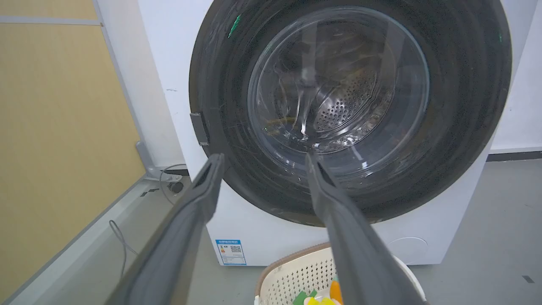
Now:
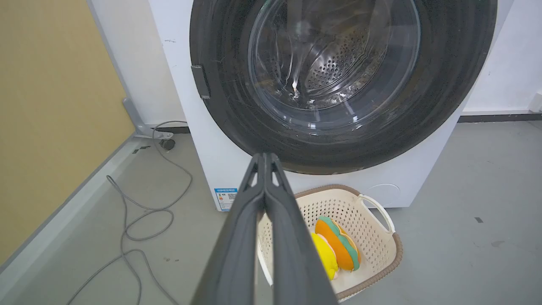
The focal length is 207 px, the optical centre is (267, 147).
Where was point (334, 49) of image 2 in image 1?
[341, 91]
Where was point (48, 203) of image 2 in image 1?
[46, 248]
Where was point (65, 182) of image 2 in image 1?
[67, 227]
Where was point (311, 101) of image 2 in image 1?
[316, 144]
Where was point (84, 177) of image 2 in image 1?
[88, 222]
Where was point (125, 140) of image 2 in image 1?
[134, 182]
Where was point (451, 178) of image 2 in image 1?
[485, 226]
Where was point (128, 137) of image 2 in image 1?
[138, 180]
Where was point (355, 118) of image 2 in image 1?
[364, 165]
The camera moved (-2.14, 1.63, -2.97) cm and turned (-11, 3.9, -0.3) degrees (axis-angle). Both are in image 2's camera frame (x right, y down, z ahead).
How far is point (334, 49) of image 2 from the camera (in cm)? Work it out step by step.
Same point in image 1: (341, 91)
Lens distortion: small
Without the rotation = (341, 91) rotated by (11, -3.9, 0.3) degrees = (331, 48)
Parallax in x = 331 - 334 = -3 px, too small to triangulate
Depth by eye ≈ 40.5 cm
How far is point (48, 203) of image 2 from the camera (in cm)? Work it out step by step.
Same point in image 1: (46, 248)
Lens distortion: too large to triangulate
Depth by eye ≈ 65.1 cm
